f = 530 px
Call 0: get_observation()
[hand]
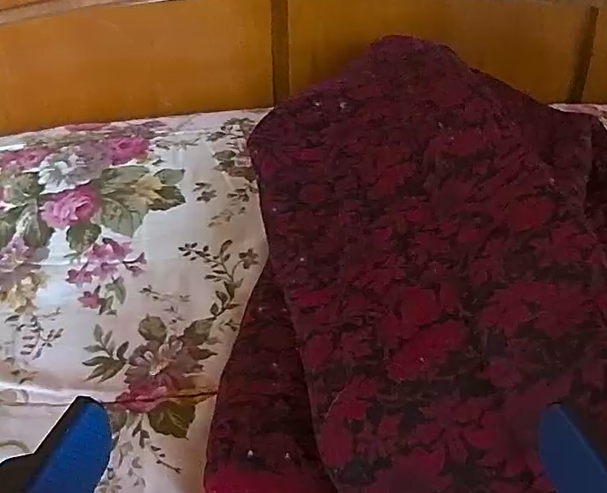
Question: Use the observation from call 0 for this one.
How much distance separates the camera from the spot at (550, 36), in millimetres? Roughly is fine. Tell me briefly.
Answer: Somewhere near 590 mm.

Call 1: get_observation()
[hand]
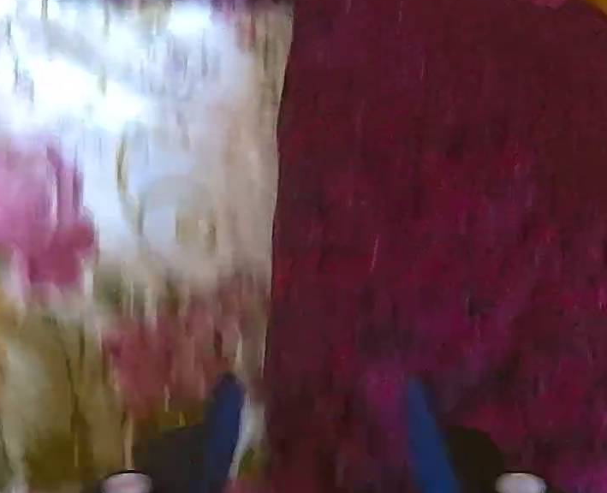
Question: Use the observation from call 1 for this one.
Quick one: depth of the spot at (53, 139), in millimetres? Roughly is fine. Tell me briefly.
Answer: The camera is 196 mm from the spot at (53, 139).

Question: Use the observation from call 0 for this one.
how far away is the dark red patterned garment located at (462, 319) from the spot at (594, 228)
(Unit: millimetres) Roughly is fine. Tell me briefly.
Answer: Straight line: 256 mm.

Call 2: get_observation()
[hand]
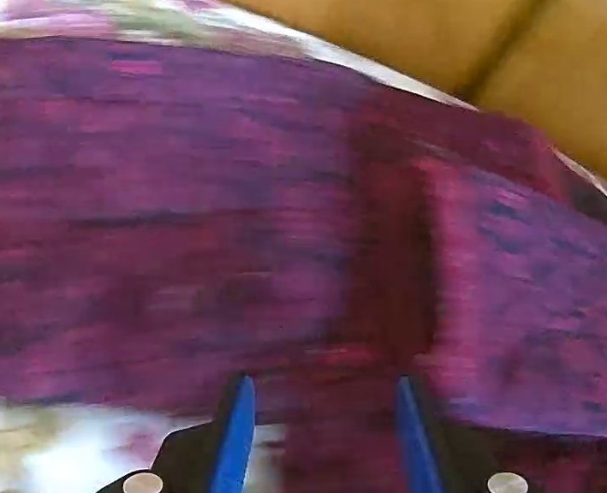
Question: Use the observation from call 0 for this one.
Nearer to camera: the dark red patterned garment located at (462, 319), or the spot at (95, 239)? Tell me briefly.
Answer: Pretty sure it's the dark red patterned garment located at (462, 319).

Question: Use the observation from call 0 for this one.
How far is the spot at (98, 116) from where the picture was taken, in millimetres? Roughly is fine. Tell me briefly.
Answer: The camera is 606 mm from the spot at (98, 116).

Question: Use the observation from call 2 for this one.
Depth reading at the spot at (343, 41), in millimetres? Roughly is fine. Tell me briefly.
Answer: It's roughly 371 mm from the lens.

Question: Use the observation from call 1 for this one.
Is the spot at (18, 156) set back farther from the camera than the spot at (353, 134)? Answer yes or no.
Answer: No

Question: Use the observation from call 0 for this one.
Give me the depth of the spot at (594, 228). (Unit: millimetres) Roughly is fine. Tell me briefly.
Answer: It's about 365 mm away.

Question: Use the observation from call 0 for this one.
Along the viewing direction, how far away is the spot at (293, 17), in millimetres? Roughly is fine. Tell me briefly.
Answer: The depth is 561 mm.

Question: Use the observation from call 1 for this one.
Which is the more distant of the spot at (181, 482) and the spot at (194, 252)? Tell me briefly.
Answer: the spot at (194, 252)

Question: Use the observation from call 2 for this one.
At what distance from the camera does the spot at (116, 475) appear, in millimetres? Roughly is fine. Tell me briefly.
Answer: 140 mm.

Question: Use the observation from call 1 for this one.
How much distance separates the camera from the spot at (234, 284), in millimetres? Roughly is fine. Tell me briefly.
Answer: 186 mm from the camera.

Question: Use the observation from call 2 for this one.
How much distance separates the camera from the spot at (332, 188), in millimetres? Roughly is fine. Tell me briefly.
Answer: Its depth is about 199 mm.

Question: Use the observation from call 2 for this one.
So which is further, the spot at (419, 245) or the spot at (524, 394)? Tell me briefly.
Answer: It's the spot at (419, 245).

